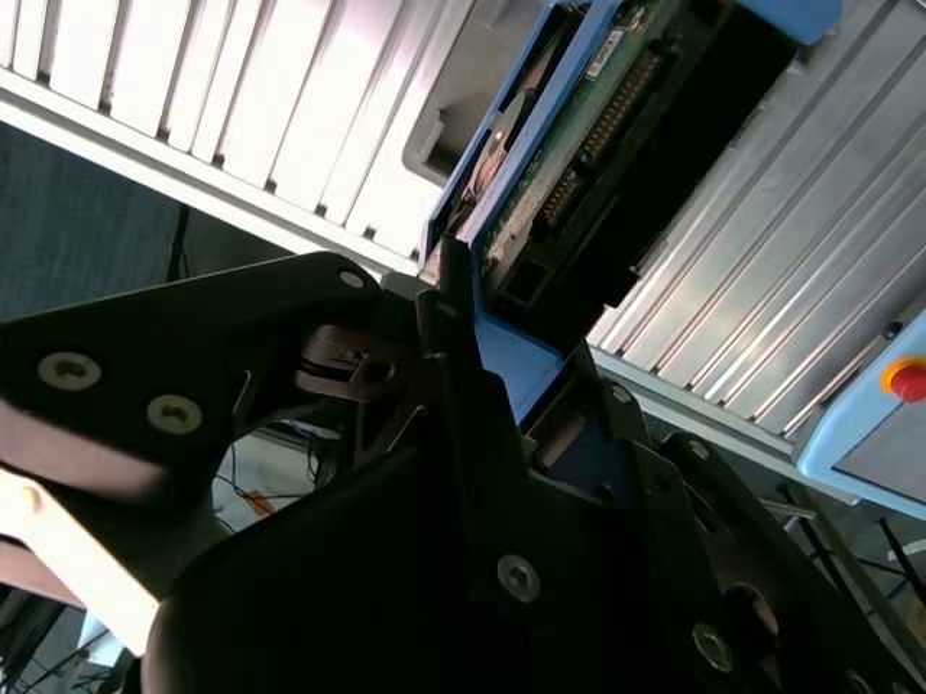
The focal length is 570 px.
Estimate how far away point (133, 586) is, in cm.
6.2
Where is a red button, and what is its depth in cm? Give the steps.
Location: (906, 379)
Edges: (907, 366), (907, 402)
Apparent span = 402 - 366 = 36 px
Real span ≈ 3.0 cm
Depth = focal length · real span / apparent span = 570 · 3.0 / 36 = 47.5 cm
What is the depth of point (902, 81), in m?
0.395
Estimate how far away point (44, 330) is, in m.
0.071
